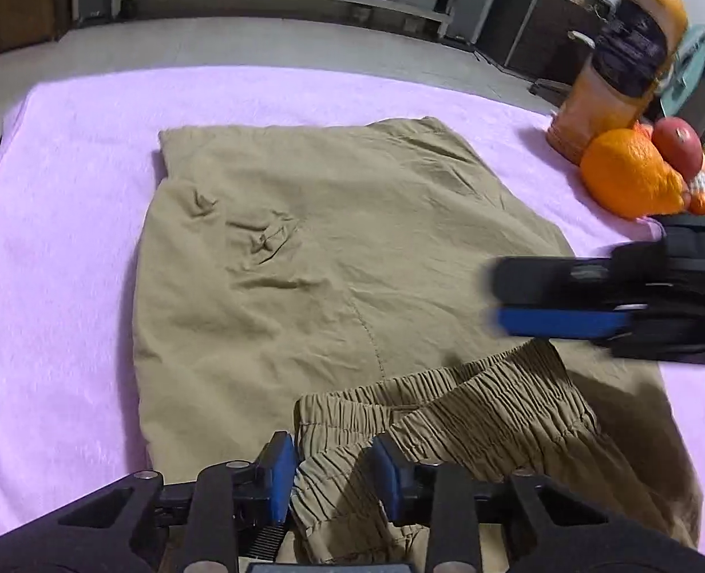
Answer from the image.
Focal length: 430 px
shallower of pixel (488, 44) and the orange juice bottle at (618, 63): the orange juice bottle at (618, 63)
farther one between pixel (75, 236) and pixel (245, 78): pixel (245, 78)
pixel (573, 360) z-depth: 20.2 centimetres
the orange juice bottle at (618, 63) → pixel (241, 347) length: 47.7 centimetres
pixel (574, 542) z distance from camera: 5.8 centimetres
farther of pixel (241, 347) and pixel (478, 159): pixel (478, 159)
